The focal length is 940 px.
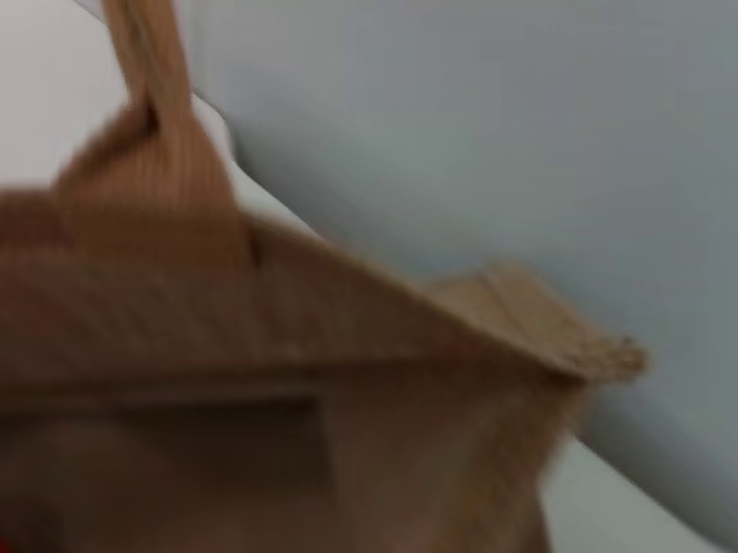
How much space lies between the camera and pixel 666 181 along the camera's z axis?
0.354m

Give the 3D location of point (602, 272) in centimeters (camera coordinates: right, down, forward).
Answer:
(9.8, -0.2, 39.5)

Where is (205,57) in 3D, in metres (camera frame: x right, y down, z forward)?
(-0.093, -0.126, 0.548)

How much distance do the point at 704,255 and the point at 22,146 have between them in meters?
0.351

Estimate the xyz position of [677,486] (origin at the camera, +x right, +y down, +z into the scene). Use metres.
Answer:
(0.135, 0.092, 0.412)

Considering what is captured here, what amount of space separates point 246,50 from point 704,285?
0.277m

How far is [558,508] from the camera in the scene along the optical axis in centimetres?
36.8

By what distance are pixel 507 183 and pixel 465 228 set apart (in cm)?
4.0

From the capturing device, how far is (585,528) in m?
0.361

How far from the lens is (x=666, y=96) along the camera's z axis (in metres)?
0.339

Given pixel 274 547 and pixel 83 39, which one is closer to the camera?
pixel 274 547

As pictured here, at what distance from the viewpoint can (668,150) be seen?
1.143ft

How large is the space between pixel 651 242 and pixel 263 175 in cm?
24.9

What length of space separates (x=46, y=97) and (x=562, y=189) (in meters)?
0.314

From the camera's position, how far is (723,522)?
39.7cm

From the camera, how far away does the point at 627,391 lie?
0.413 m

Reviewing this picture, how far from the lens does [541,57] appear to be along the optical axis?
373 millimetres

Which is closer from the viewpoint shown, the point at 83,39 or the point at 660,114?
the point at 660,114

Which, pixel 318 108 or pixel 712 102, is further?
pixel 318 108

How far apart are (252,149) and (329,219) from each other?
68 mm

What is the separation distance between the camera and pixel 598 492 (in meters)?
0.376
